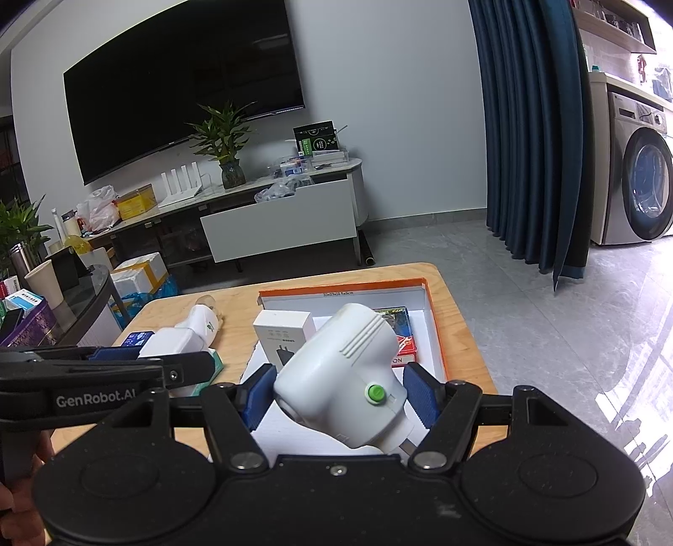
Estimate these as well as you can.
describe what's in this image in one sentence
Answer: A black gripper with blue fingertips holds a white plastic device over a wooden table, in a living room with a wall-mounted TV, plants and a dark blue curtain.
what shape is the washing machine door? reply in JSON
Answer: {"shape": "round"}
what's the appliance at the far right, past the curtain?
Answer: It's a front-loading washing machine.
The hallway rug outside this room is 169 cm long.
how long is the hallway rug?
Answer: The hallway rug is 169 cm long.
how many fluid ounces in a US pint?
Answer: There are 16 US fluid ounces in a US pint.
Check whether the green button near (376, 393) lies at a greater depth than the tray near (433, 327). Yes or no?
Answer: No.
